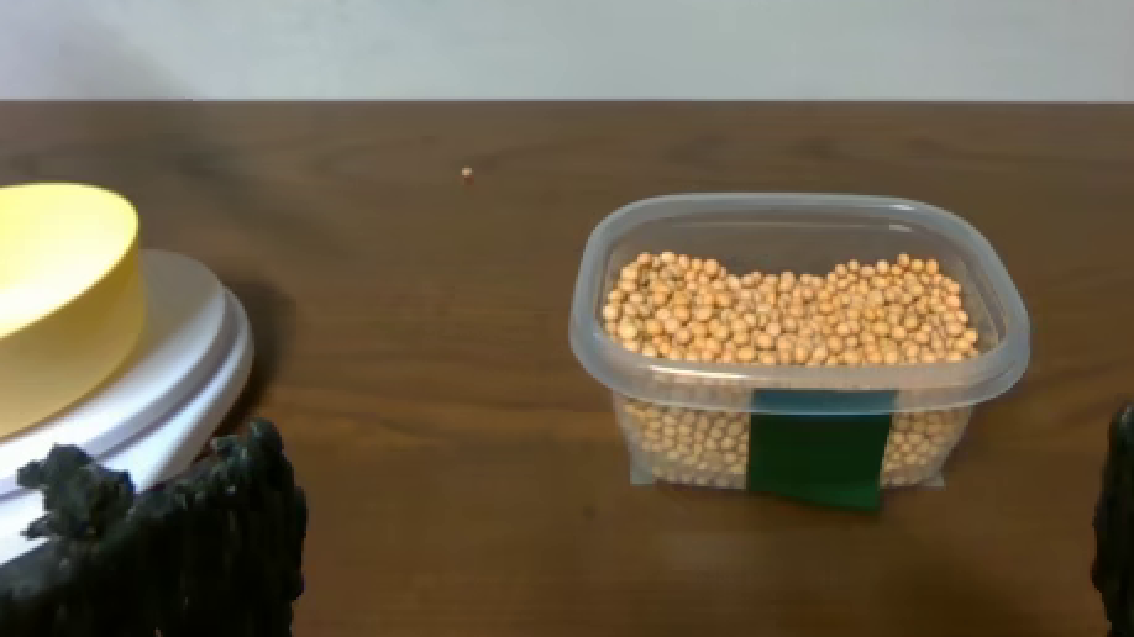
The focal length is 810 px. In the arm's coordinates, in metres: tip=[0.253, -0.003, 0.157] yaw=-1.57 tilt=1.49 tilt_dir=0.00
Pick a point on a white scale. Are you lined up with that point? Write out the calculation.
White scale: at (139, 423)
Spot straight below the gripper: below the picture
Error right in the picture ≈ -0.195 m
Error up in the picture ≈ 0.142 m
Picture right, in the arm's axes = (cos(yaw), sin(yaw)) = (cos(-1.57), sin(-1.57)) = (0.001, -1.000)
Picture up, in the arm's axes = (-sin(yaw), cos(yaw)) = (1.000, 0.001)
Move = error right × picture right + error up × picture up = -0.195 × (0.001, -1.000) + 0.142 × (1.000, 0.001) = (0.142, 0.195) m
New position = tip + move = (0.253, -0.003) + (0.142, 0.195) = (0.395, 0.192) m
Distance to move = √(0.142² + 0.195²) = 0.241 m
Lined up (within 0.02 m)? 0.241 ≥ 0.02, so no
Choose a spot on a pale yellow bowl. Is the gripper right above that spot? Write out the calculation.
Pale yellow bowl: at (13, 290)
Spot straight below the gripper: below the picture
Error right in the picture ≈ -0.277 m
Error up in the picture ≈ 0.201 m
Picture right, in the arm's axes = (cos(yaw), sin(yaw)) = (cos(-1.57), sin(-1.57)) = (0.001, -1.000)
Picture up, in the arm's axes = (-sin(yaw), cos(yaw)) = (1.000, 0.001)
Move = error right × picture right + error up × picture up = -0.277 × (0.001, -1.000) + 0.201 × (1.000, 0.001) = (0.201, 0.277) m
New position = tip + move = (0.253, -0.003) + (0.201, 0.277) = (0.454, 0.274) m
Distance to move = √(0.201² + 0.277²) = 0.342 m
Lined up (within 0.02 m)? 0.342 ≥ 0.02, so no
